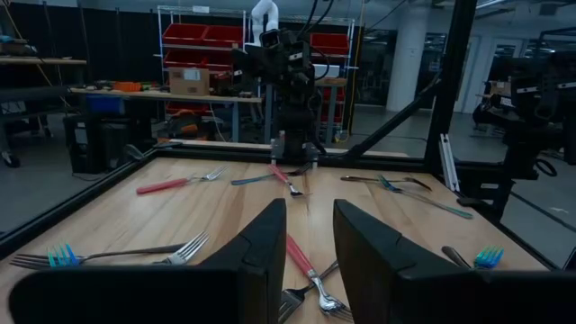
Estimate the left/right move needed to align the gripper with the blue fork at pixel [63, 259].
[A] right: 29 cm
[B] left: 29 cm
[B] left: 29 cm
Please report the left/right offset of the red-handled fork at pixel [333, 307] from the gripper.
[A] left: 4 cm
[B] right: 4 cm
[B] right: 4 cm
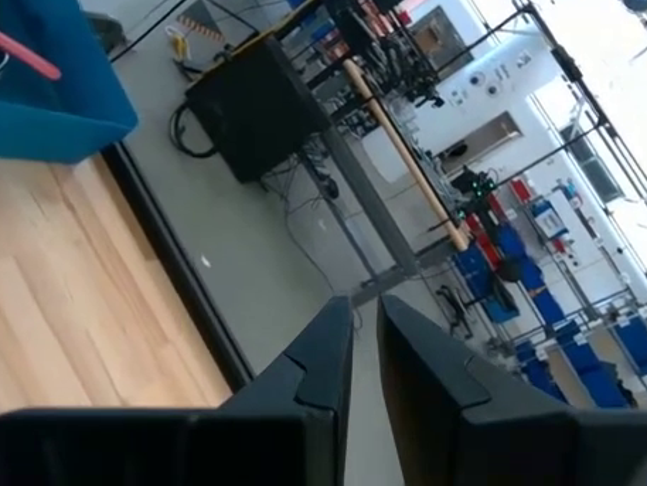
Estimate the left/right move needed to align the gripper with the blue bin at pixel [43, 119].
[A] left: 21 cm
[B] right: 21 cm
[A] left: 21 cm
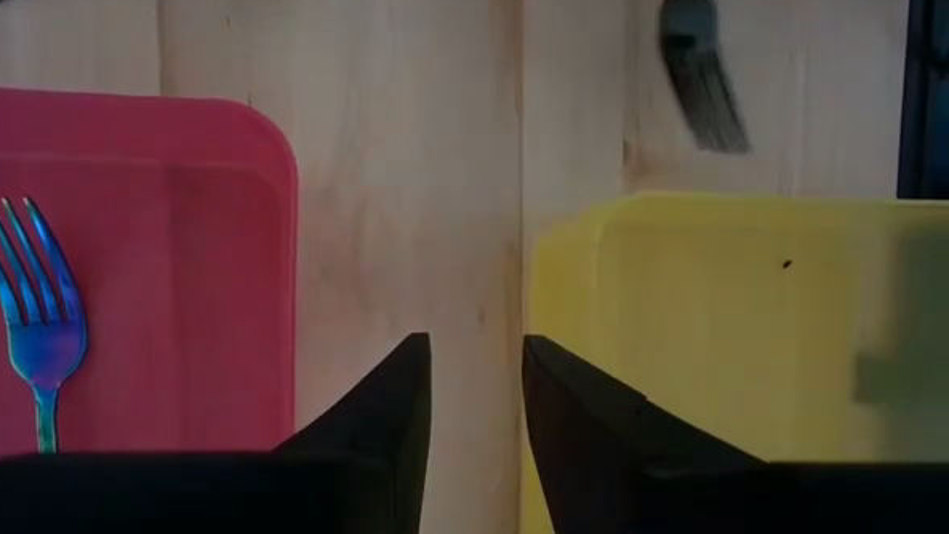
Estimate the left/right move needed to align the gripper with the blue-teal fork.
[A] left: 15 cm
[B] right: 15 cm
[A] left: 15 cm
